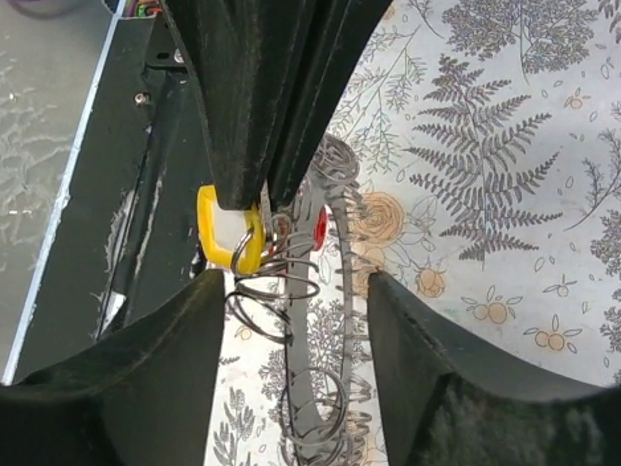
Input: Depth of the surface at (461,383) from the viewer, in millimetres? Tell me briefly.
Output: Close to 72 millimetres.
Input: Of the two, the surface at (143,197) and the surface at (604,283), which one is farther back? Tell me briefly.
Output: the surface at (143,197)
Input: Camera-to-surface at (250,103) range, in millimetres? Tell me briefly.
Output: Around 91 millimetres.
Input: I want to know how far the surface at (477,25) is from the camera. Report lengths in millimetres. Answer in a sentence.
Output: That's 387 millimetres.
